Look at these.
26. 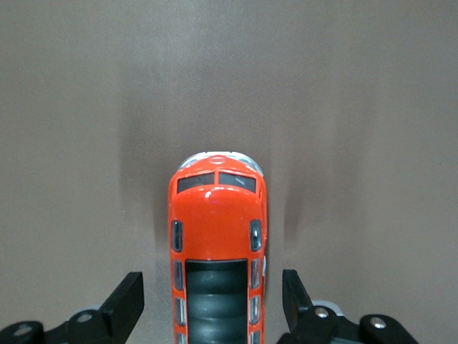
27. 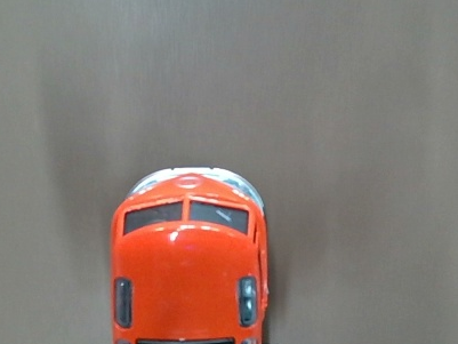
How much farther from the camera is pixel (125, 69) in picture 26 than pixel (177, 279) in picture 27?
4.1 cm
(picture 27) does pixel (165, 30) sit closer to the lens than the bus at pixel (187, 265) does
Nope
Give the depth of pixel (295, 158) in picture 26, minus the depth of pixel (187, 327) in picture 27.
4.9 cm
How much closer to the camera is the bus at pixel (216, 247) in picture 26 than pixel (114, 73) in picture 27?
4.0 cm
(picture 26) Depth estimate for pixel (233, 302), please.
12.3 cm
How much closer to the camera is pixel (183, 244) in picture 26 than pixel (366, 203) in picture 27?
4.4 cm
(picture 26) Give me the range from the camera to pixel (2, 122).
16.0 cm
